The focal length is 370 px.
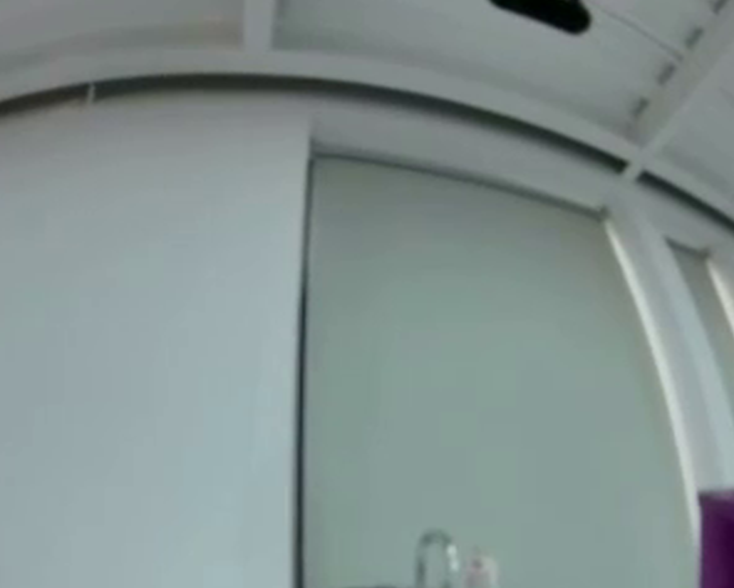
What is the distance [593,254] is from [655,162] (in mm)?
765

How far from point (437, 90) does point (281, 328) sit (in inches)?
51.43

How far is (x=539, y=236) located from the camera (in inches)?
66.55

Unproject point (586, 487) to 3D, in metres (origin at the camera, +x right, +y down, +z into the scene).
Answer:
(0.750, 0.605, 1.021)

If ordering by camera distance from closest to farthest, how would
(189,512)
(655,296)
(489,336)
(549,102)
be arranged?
1. (189,512)
2. (489,336)
3. (655,296)
4. (549,102)

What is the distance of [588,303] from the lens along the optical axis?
1525 mm

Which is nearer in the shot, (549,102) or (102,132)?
(102,132)

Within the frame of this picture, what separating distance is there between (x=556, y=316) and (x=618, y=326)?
1.225 ft

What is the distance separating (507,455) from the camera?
1.033m

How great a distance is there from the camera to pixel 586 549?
0.894 meters

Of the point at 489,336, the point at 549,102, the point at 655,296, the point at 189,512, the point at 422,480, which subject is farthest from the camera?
the point at 549,102

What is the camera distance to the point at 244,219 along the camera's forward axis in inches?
45.64

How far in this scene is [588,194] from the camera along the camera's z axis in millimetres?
1927

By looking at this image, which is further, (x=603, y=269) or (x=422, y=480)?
(x=603, y=269)

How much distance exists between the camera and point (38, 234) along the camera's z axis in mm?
1001

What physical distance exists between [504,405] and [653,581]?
0.884 m

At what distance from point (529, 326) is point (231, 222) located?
1.092 meters

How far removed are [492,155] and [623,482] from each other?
5.008 ft

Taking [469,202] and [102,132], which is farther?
[469,202]

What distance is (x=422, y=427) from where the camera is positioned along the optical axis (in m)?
1.030

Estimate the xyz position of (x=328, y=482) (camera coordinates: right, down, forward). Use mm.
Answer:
(-104, 488, 885)

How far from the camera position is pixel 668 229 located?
81.04 inches

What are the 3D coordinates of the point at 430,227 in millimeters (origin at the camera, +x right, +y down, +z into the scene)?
(250, -272, 1536)
